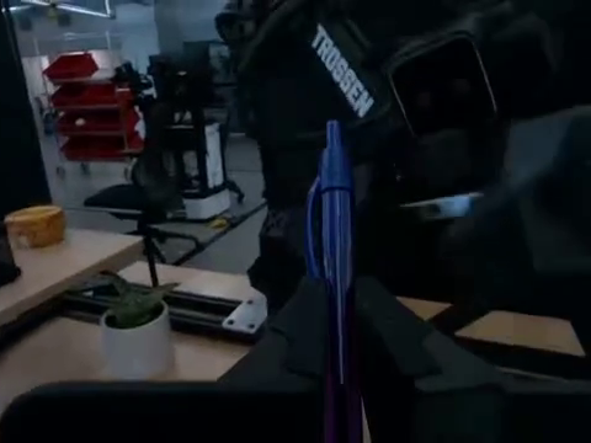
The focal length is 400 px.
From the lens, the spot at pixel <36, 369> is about 487 millimetres away.
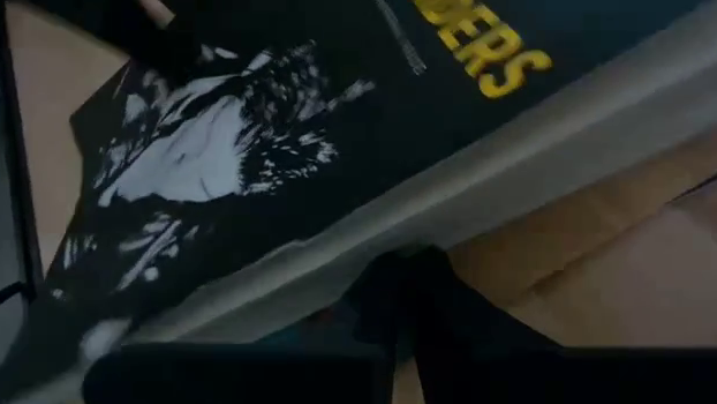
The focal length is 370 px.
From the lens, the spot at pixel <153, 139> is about 169 millimetres away.
